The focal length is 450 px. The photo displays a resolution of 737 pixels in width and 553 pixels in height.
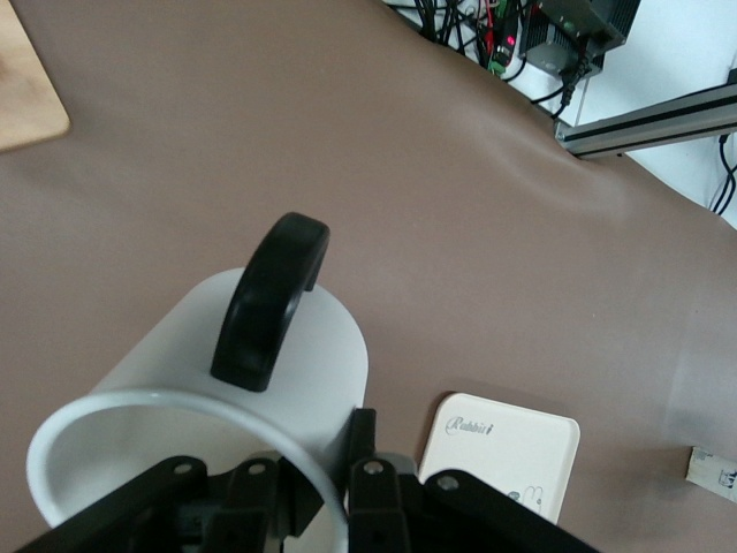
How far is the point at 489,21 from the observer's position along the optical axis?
605mm

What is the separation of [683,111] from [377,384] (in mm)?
497

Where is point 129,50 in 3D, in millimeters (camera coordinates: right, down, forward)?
(-230, -219, 419)

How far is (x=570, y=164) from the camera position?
701 mm

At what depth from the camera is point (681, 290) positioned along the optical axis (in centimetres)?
87.7

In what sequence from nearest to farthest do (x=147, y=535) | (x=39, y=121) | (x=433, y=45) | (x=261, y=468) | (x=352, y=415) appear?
(x=147, y=535) → (x=261, y=468) → (x=352, y=415) → (x=39, y=121) → (x=433, y=45)

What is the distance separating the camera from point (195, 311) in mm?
151

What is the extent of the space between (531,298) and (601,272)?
0.556 ft

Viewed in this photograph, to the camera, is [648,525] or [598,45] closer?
[598,45]

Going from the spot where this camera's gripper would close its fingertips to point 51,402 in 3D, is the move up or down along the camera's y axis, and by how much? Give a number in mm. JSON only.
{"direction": "down", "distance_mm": 50}

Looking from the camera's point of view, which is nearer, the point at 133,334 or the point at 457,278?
the point at 133,334

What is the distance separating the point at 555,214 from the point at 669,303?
1.207 ft

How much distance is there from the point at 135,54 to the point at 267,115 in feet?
0.437

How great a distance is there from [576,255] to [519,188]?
0.165m

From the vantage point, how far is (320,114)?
511 mm

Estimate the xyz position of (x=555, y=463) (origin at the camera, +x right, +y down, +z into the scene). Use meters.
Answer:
(0.305, 0.303, 0.738)

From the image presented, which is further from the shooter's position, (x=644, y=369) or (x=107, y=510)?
(x=644, y=369)

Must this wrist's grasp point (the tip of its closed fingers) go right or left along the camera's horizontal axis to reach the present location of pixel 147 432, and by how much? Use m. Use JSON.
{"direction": "left", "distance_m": 0.077}

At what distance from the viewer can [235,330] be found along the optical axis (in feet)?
0.378

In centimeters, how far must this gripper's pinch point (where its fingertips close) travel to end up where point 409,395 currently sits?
44.5

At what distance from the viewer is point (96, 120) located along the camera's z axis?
41.1 cm

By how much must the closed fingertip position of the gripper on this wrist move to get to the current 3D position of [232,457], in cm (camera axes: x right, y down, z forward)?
(-4.9, 1.3, 2.5)

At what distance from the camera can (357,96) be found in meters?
0.530

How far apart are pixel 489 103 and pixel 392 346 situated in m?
0.363

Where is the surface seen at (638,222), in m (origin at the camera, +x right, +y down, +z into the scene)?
(0.478, -0.105, 0.795)

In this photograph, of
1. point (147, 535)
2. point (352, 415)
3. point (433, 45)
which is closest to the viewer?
point (147, 535)

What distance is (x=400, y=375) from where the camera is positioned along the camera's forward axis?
0.587m
